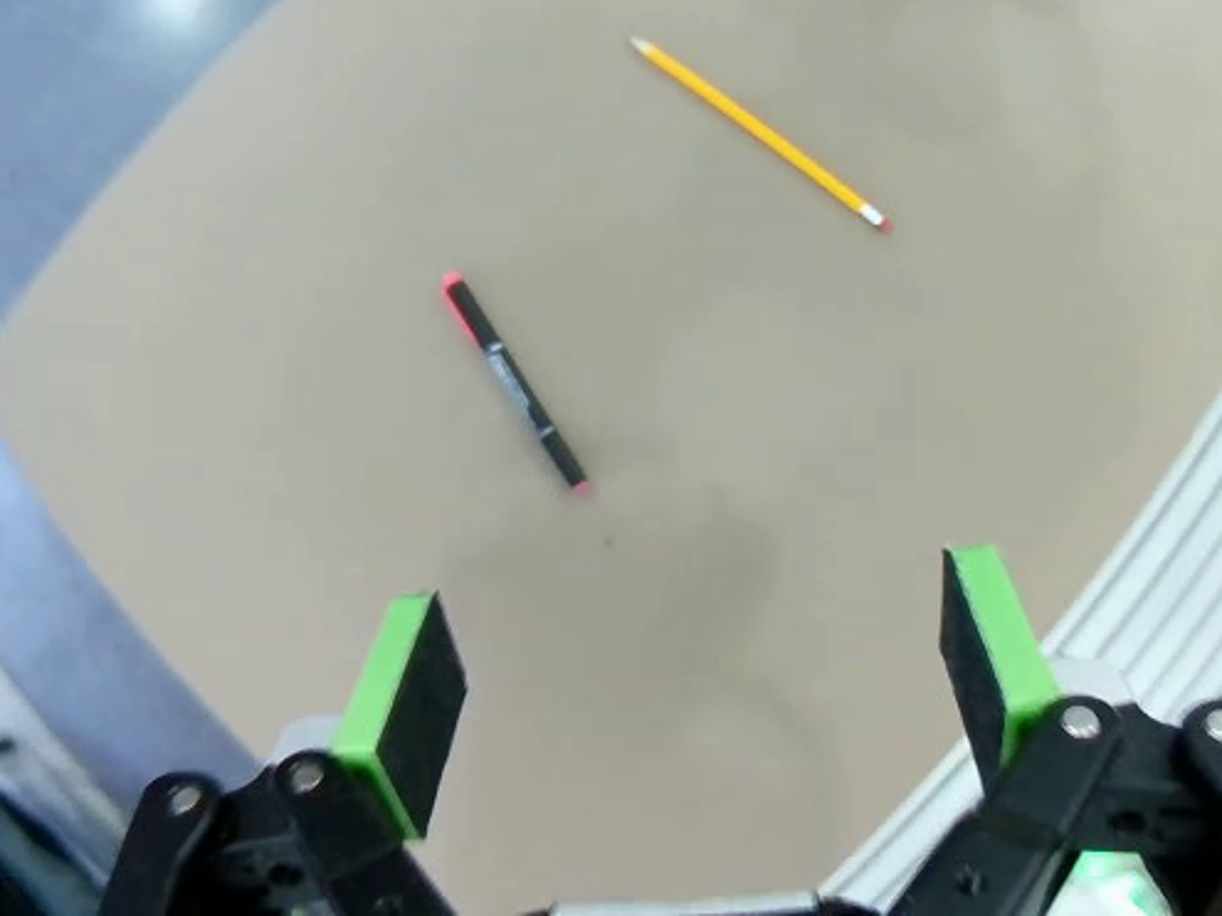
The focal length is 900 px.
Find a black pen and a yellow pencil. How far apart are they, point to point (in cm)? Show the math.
Black pen: pixel (457, 292), depth ≈ 47.2 cm
Yellow pencil: pixel (648, 50), depth ≈ 50.0 cm
Gap in the image plane ≈ 17.4 cm
Depth gap = 50.0 - 47.2 = 2.8 cm
Straight-line distance = sqrt(gap in the image plane^2 + depth gap^2) = sqrt(17.4^2 + 2.8^2) = 17.6 cm
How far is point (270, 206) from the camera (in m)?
0.485
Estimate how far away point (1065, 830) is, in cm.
8.2
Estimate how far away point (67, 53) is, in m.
1.482
